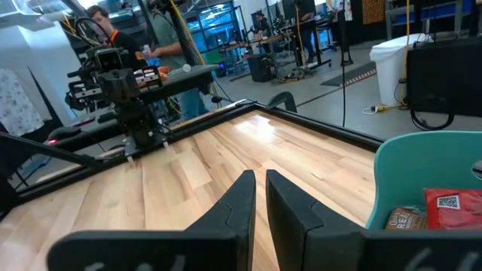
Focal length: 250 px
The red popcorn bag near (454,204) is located 18.1 cm from the end effector's fingertips.
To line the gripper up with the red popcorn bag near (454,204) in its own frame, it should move 15.9 cm to the right and 6.0 cm down.
